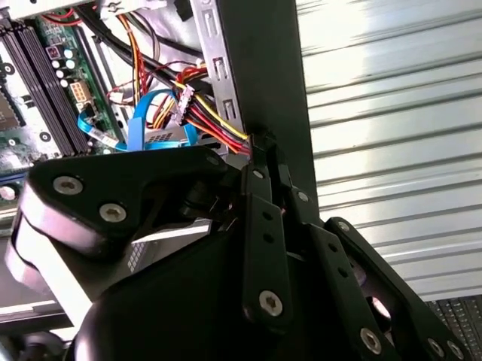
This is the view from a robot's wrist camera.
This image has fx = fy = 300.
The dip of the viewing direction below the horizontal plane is 61°.
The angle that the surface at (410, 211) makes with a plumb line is 90°.
